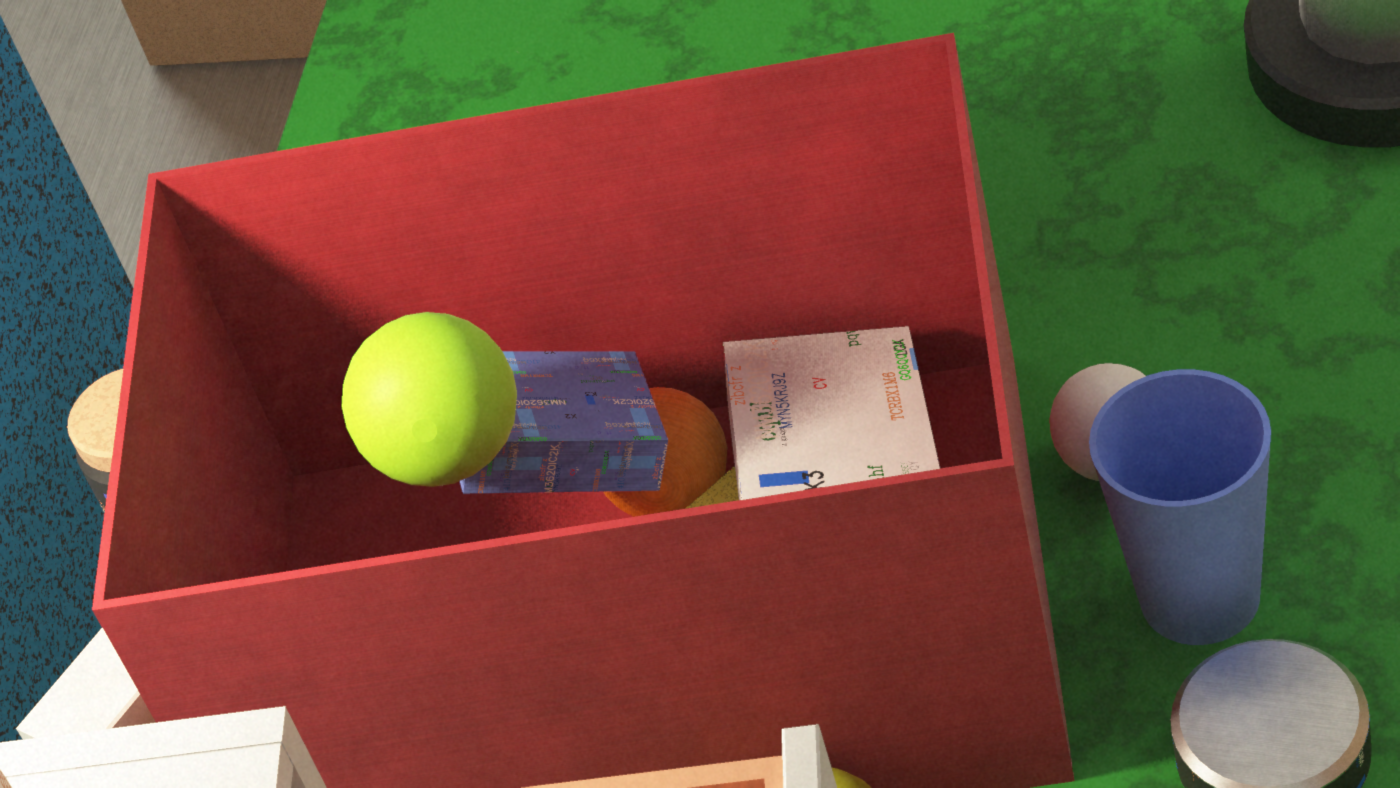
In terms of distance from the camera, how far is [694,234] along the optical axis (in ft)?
4.765

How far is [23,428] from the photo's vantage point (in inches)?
75.81

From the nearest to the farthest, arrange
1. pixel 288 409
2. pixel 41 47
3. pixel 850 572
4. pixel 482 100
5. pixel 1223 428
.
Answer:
pixel 850 572
pixel 1223 428
pixel 288 409
pixel 482 100
pixel 41 47

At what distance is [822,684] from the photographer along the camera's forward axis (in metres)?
1.295

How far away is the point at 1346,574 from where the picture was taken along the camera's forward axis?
1400 mm

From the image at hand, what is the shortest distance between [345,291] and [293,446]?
0.386ft

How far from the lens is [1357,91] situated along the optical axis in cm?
155.7

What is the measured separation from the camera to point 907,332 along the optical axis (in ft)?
4.864

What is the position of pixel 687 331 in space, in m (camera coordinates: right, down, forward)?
(-0.006, -0.031, 1.502)

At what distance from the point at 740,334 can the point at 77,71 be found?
1.960m

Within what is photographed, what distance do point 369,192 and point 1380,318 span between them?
19.70 inches

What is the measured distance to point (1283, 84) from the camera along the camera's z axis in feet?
5.171

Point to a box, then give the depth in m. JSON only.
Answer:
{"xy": [577, 427], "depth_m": 1.394}

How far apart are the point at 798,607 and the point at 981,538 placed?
0.084 meters

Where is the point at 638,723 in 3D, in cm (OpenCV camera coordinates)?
(-2.7, 14.2, 131.1)

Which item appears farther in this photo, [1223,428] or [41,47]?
[41,47]

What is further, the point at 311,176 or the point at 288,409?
the point at 288,409

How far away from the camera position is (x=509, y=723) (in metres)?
1.308
